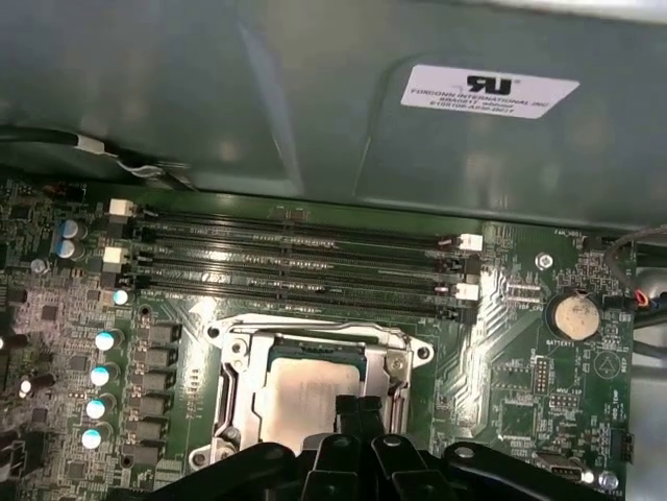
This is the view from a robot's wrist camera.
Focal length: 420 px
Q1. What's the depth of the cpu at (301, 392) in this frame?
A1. 17.6 cm.

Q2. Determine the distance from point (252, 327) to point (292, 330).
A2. 1.7 cm.

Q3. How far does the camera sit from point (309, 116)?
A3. 10.1 cm.

